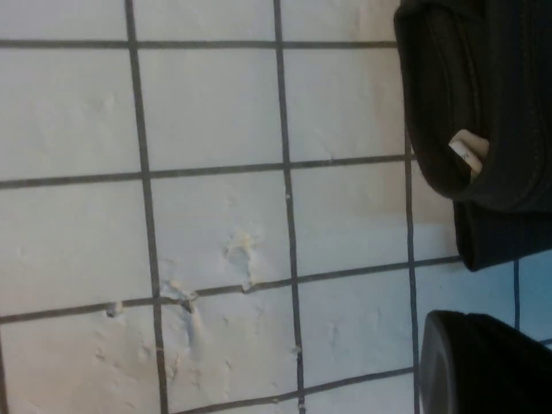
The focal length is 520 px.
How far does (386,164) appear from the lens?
0.19 m

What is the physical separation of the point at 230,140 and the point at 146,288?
0.06m

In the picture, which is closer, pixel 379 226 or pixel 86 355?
pixel 86 355

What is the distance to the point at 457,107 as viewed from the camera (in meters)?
0.18

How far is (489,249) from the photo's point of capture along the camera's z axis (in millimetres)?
190

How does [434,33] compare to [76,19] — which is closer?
[76,19]

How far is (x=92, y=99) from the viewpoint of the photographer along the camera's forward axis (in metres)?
0.16

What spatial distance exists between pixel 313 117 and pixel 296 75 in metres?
0.01

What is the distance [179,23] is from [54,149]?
2.14 inches

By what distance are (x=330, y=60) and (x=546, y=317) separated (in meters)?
0.14

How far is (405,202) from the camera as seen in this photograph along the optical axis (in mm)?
192

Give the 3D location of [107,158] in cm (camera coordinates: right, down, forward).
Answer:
(-5.2, -1.5, 15.9)

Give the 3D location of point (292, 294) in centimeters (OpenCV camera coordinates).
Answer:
(0.6, 3.0, 18.0)

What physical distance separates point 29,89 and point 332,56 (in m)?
0.10

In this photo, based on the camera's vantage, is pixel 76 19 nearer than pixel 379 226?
Yes

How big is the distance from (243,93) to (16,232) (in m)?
0.08

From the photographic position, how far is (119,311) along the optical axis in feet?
0.54

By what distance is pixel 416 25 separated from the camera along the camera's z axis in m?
0.18

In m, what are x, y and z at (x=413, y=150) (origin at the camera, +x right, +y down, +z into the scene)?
(0.050, -0.021, 0.191)

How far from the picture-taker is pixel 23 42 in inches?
5.90

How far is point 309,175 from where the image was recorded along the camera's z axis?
0.589ft
